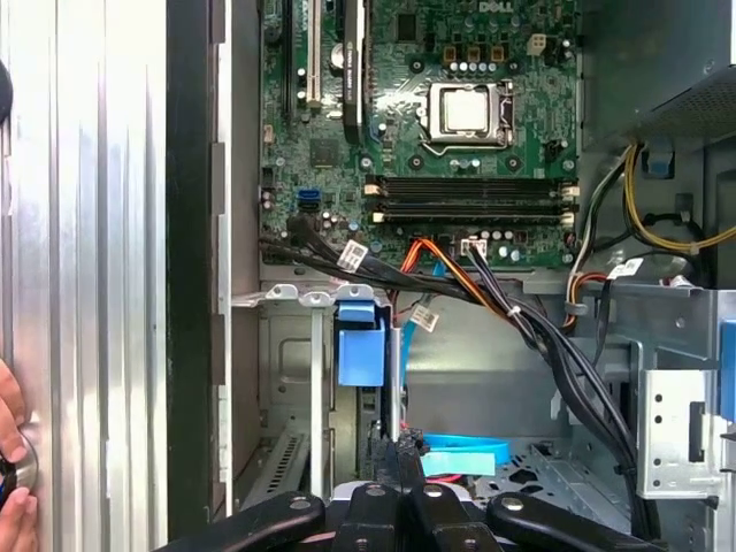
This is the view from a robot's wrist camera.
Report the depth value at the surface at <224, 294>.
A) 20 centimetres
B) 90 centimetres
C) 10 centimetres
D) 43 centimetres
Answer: A
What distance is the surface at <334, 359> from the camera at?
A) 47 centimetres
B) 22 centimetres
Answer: B
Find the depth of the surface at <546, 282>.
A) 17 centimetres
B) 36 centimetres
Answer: B
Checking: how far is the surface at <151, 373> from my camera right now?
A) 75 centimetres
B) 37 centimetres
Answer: B
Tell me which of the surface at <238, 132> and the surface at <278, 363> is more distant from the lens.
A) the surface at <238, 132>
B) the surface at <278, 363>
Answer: B
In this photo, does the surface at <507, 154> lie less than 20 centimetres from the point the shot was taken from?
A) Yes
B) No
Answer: B
